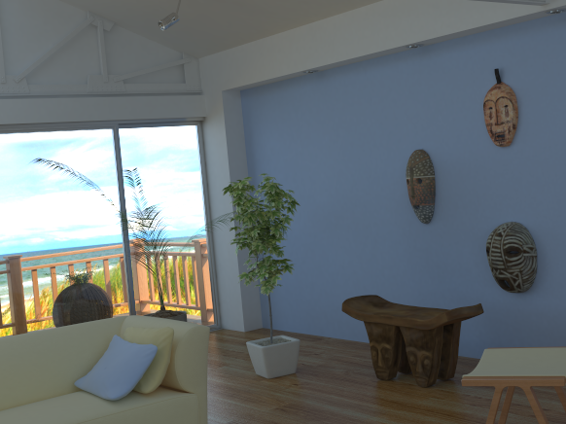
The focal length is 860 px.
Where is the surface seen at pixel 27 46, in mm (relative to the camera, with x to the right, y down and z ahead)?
(-2109, -1376, 7230)

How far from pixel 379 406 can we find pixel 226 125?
3586 millimetres

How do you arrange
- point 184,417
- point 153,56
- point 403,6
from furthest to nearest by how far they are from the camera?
point 153,56 → point 403,6 → point 184,417

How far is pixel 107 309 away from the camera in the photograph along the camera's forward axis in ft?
24.8

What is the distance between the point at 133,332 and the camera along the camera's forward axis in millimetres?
4715

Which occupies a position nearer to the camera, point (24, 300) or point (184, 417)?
point (184, 417)

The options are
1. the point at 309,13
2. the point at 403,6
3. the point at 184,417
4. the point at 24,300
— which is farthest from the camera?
the point at 24,300

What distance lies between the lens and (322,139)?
7.05 metres

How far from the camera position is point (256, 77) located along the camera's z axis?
7.38 metres

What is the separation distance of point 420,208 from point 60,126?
317cm

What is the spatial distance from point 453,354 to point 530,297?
645mm

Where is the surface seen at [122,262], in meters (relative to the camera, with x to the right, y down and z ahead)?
(-1.40, 0.43, 7.65)

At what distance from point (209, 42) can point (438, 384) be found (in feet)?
12.4

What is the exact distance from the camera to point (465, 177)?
583cm

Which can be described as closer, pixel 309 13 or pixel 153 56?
pixel 309 13

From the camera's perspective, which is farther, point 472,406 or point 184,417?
point 472,406

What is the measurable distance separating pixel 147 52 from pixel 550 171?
4079 mm

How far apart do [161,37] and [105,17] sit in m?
0.51

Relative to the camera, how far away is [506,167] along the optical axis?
5535 mm

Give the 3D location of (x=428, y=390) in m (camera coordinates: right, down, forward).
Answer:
(0.88, 1.08, 5.24)

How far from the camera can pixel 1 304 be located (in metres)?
7.05

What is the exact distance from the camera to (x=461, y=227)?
233 inches

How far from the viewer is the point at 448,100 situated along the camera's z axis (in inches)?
231
